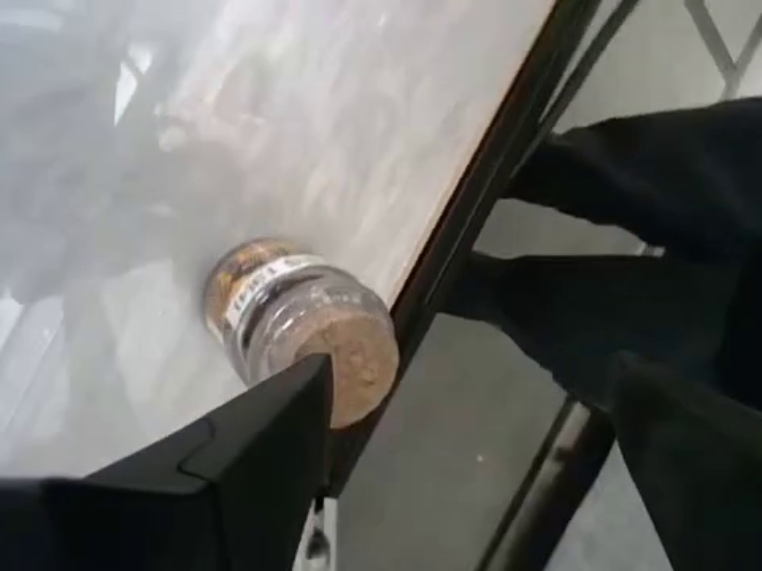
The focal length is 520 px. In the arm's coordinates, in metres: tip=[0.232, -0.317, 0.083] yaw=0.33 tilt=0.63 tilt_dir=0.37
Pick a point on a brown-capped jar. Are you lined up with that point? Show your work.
Brown-capped jar: pixel (291, 310)
Going straight down, the gripper lands at: (300, 274)
Offset right in the picture ~ -0.021 m
Offset up in the picture ~ 0.005 m, after correcting for the viewing angle (in raw pixels, the point is below the landing spot)
Picture right, in the arm's axes = (cos(yaw), sin(yaw)) = (cos(0.33), sin(0.33)) = (0.946, 0.324)
Picture up, in the arm's axes = (-sin(yaw), cos(yaw)) = (-0.324, 0.946)
Move = offset right * picture right + offset up * picture up = -0.021 * (0.946, 0.324) + 0.005 * (-0.324, 0.946) = (-0.021, -0.002) m
Goal = tip + move = (0.232, -0.317) + (-0.021, -0.002) = (0.211, -0.319) m
Distance to move = sqrt((-0.021)**2 + (-0.002)**2) = 0.021 m
Lined up (within 0.02 m)? 0.021 >= 0.02, so no
